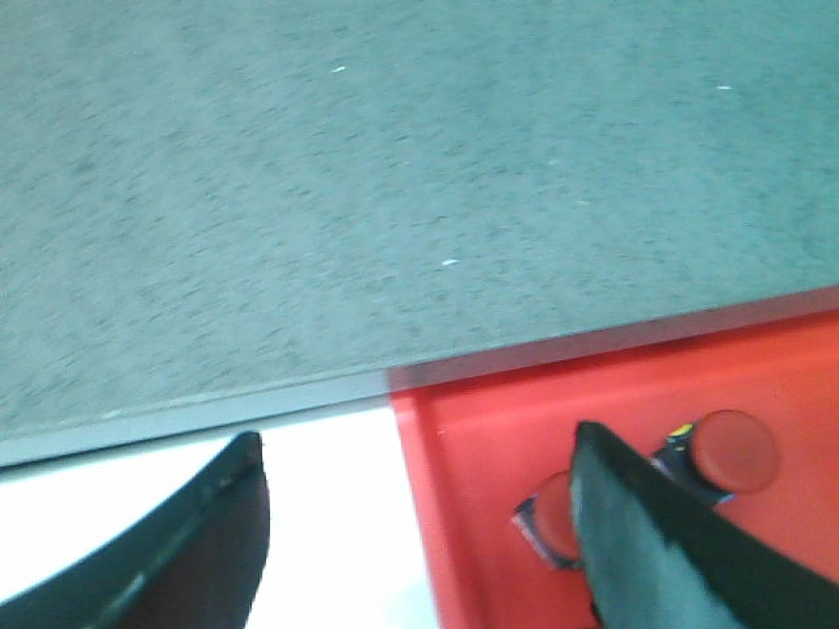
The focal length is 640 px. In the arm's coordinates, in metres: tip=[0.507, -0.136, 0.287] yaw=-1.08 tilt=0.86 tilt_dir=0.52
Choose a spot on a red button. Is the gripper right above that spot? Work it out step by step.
Red button: at (732, 444)
Spot straight below the gripper: (452, 588)
Error right in the picture ≈ 0.131 m
Error up in the picture ≈ 0.055 m
Picture right, in the arm's axes = (cos(yaw), sin(yaw)) = (cos(-1.08), sin(-1.08)) = (0.471, -0.882)
Picture up, in the arm's axes = (-sin(yaw), cos(yaw)) = (0.882, 0.471)
Move = error right * picture right + error up * picture up = 0.131 * (0.471, -0.882) + 0.055 * (0.882, 0.471) = (0.110, -0.090) m
Target = tip + move = (0.507, -0.136) + (0.110, -0.090) = (0.617, -0.226) m
Length of the move = sqrt(0.110^2 + (-0.090)^2) = 0.142 m
Lined up (within 0.02 m)? 0.142 >= 0.02, so no
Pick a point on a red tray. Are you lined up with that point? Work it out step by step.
Red tray: at (488, 438)
Spot straight below the gripper: (452, 588)
Error right in the picture ≈ 0.024 m
Error up in the picture ≈ 0.083 m
Picture right, in the arm's axes = (cos(yaw), sin(yaw)) = (cos(-1.08), sin(-1.08)) = (0.471, -0.882)
Picture up, in the arm's axes = (-sin(yaw), cos(yaw)) = (0.882, 0.471)
Move = error right * picture right + error up * picture up = 0.024 * (0.471, -0.882) + 0.083 * (0.882, 0.471) = (0.085, 0.018) m
Target = tip + move = (0.507, -0.136) + (0.085, 0.018) = (0.592, -0.118) m
Length of the move = sqrt(0.085^2 + 0.018^2) = 0.087 m
Lined up (within 0.02 m)? 0.087 >= 0.02, so no
